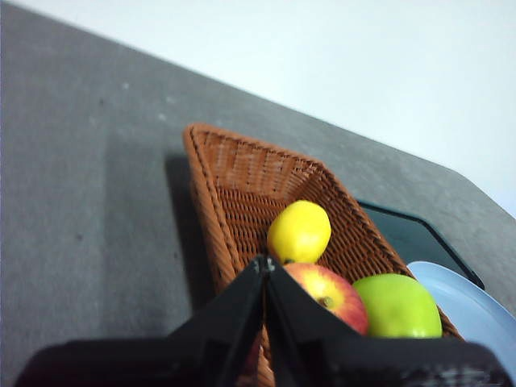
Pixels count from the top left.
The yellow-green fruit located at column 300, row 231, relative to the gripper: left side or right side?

For the yellow-green fruit located at column 300, row 231, it's right.

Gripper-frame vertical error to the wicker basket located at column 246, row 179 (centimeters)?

It's 6.3 cm down in the gripper's frame.

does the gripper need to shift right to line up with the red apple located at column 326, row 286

yes

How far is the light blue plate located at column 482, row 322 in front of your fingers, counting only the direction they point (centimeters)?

About 26.3 cm along the axis.

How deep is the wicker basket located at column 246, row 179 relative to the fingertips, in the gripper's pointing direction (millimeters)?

301 mm in the pointing direction.

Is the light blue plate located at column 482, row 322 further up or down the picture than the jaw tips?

In the picture, the light blue plate located at column 482, row 322 appears further down.

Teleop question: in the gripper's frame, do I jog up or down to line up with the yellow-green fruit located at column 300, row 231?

Go down.

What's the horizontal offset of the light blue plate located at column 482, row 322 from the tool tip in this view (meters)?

About 0.267 m to the right, I think.

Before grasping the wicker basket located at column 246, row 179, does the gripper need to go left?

yes

